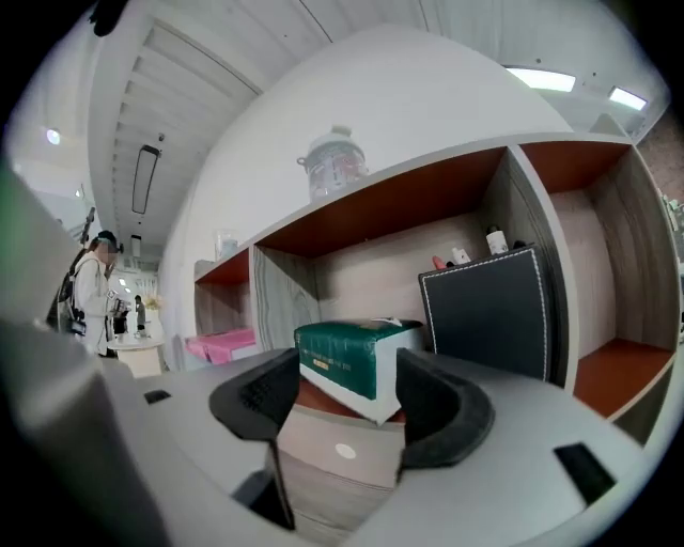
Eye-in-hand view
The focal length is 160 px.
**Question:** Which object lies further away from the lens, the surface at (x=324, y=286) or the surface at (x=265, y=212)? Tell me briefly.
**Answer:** The surface at (x=265, y=212) is further.

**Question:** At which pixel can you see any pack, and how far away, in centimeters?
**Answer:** (x=358, y=362), 12.0cm

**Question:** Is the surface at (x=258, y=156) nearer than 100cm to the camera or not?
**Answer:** yes

